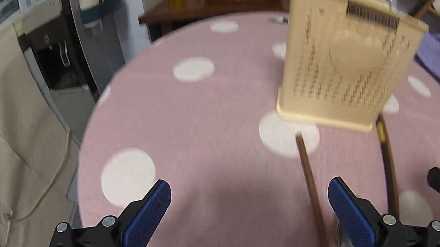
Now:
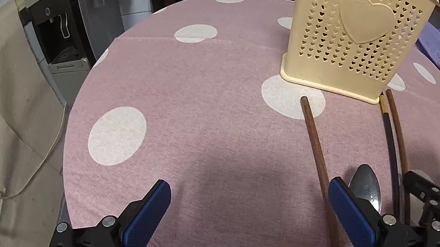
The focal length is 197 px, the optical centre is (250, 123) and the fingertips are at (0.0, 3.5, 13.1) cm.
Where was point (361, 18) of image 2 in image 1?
[350, 54]
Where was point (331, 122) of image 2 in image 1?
[325, 156]
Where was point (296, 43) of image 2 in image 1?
[289, 82]
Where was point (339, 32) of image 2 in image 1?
[330, 69]
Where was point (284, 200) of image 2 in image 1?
[282, 232]
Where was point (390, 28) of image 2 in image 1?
[380, 60]
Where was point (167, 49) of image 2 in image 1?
[168, 88]
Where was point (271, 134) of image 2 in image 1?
[268, 174]
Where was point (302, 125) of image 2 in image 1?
[297, 162]
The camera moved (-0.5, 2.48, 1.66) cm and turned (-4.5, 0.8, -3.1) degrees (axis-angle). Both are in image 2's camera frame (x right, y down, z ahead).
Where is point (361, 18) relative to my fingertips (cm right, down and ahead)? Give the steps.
Match in image 1: (350, 54)
Lens distortion: too large to triangulate
Depth by eye ≈ 13.8 cm
Right of the camera ≈ 10.1 cm
Down from the camera ≈ -9.6 cm
Offset = (right, down, depth) - fingertips = (10.1, -9.6, 13.8) - (0.0, 3.5, 13.1) = (10.1, -13.1, 0.7) cm
Between the fingers? no
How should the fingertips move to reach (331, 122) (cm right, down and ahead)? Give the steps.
Match in image 1: (325, 156)
Lens distortion: too large to triangulate
Depth by eye ≈ 18.7 cm
Right of the camera ≈ 8.2 cm
Down from the camera ≈ -0.1 cm
Offset = (right, down, depth) - fingertips = (8.2, -0.1, 18.7) - (0.0, 3.5, 13.1) = (8.2, -3.6, 5.6) cm
Between the fingers? no
